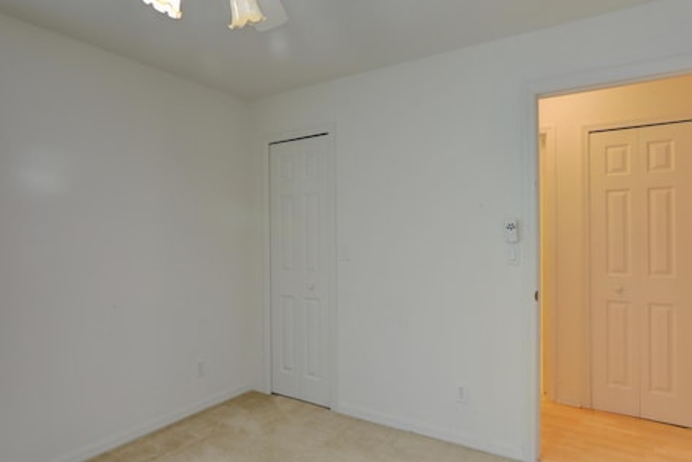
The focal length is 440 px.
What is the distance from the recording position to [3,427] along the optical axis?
2141mm

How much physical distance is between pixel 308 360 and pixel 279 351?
0.31 metres

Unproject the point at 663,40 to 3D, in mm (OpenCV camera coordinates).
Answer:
(1570, -948, 2308)

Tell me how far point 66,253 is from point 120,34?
130cm

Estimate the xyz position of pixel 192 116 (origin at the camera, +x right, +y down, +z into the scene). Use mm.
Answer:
(-1165, -864, 3248)

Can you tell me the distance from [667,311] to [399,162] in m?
2.13

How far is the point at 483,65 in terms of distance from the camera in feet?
9.05

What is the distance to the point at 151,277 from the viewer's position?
2.93m

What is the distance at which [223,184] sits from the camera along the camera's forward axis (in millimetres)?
3516

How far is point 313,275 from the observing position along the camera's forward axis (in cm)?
348

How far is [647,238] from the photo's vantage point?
3.27 m

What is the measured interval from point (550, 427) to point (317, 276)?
6.34 ft

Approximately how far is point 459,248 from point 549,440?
136 centimetres

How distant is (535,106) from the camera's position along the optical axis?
2.62m

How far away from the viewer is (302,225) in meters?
3.54

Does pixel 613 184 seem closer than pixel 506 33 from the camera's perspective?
No

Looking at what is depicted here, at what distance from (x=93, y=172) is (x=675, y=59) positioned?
10.5 ft

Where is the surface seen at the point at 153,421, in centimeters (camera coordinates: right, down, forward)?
(-132, 130, 290)

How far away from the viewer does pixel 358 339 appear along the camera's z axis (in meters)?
3.23

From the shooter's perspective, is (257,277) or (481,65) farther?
(257,277)

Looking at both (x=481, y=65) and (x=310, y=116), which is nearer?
(x=481, y=65)
